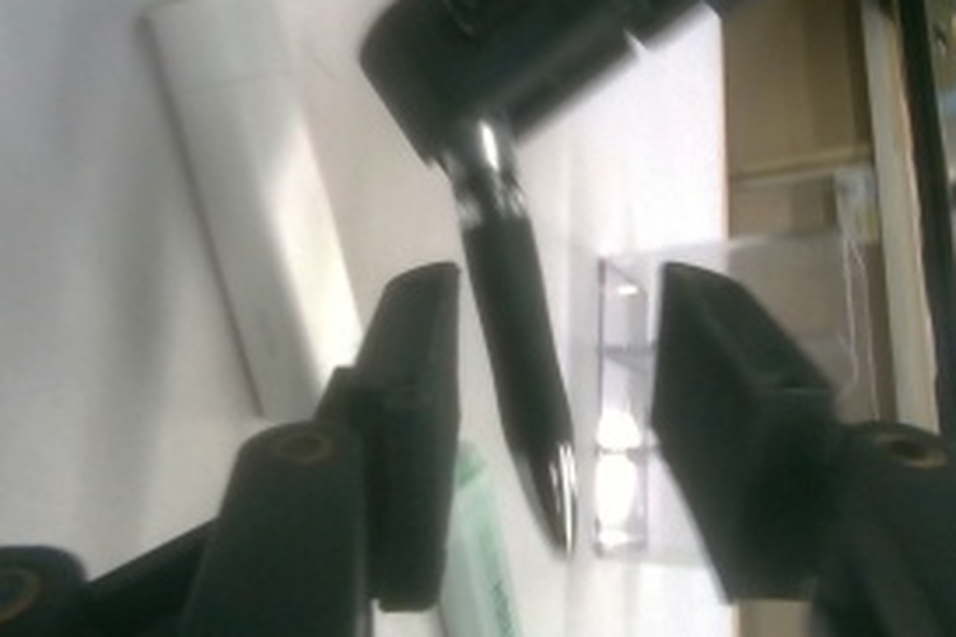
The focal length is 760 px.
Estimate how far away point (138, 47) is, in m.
0.15
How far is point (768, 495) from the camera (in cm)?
7.4
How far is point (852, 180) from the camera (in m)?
1.60
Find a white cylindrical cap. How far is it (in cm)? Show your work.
Location: (246, 169)
Opposite edges: (201, 215), (323, 184)
Apparent size = sqrt((323 - 201)**2 + (215 - 184)**2) = 126 px
Physical size ~ 2.5 cm
Depth = focal length * physical size / apparent size = 760 * 2.5 / 126 = 15.1 cm
